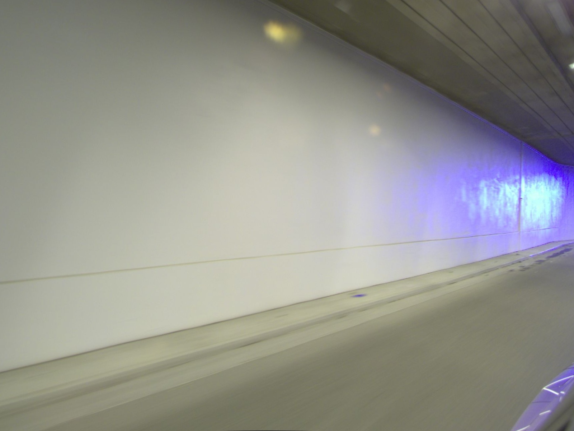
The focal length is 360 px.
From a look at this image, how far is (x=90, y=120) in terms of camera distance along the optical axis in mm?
3476

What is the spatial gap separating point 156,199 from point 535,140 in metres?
16.6

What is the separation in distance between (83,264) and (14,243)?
24.3 inches

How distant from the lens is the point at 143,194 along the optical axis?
384 centimetres

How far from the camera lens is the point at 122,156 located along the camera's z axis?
369 centimetres

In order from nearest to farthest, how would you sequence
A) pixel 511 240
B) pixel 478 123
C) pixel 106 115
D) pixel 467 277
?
pixel 106 115, pixel 467 277, pixel 478 123, pixel 511 240

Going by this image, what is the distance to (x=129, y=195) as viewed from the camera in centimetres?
373

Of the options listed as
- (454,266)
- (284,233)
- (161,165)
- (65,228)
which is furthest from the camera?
(454,266)

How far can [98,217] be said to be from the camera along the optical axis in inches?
139

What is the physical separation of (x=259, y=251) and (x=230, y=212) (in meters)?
0.73

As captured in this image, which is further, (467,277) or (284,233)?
(467,277)

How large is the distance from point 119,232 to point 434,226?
24.7ft

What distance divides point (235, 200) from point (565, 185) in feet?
77.6

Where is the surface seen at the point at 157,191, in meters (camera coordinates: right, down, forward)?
(-1.48, -0.26, 3.97)

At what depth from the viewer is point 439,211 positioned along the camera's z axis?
9113 millimetres

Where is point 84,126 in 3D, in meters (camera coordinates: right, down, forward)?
(-2.02, -0.86, 3.44)

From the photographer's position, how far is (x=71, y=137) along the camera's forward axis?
3358 millimetres

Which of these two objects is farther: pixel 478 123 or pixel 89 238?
pixel 478 123

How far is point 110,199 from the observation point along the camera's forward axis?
3.60m

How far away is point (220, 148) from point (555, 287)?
7.46 m

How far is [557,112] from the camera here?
36.4ft

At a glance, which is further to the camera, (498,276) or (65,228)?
(498,276)

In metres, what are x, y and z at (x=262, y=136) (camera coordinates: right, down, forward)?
(-0.35, -1.08, 5.04)
